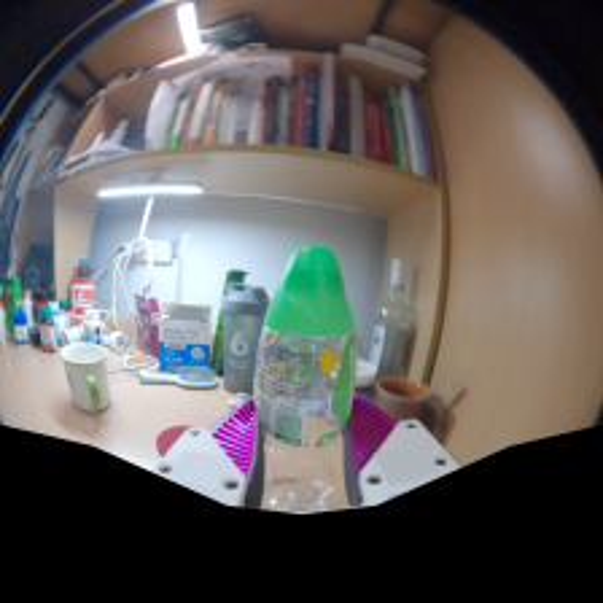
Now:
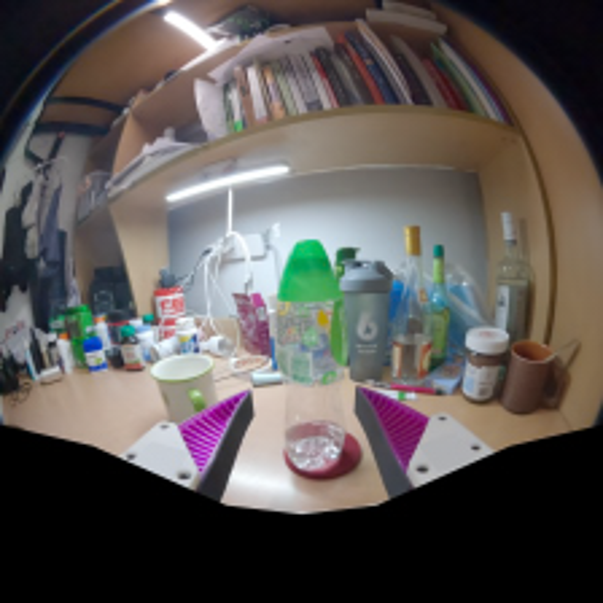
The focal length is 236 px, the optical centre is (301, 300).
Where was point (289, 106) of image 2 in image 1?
[220, 132]
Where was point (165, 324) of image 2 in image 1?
[76, 312]
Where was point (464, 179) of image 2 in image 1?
[373, 222]
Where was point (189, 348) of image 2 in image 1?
[92, 339]
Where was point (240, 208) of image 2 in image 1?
[157, 215]
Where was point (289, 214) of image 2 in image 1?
[199, 228]
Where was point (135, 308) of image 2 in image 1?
[55, 290]
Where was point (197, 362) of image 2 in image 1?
[95, 351]
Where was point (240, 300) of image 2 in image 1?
[140, 301]
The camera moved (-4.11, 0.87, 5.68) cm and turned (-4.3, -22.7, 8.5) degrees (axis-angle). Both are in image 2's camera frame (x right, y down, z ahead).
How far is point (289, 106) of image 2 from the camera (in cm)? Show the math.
Same point in image 1: (220, 132)
Lens distortion: too large to triangulate
Depth ≈ 31.8 cm
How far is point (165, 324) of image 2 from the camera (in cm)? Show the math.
Same point in image 1: (76, 312)
Lens distortion: too large to triangulate
Depth ≈ 61.6 cm
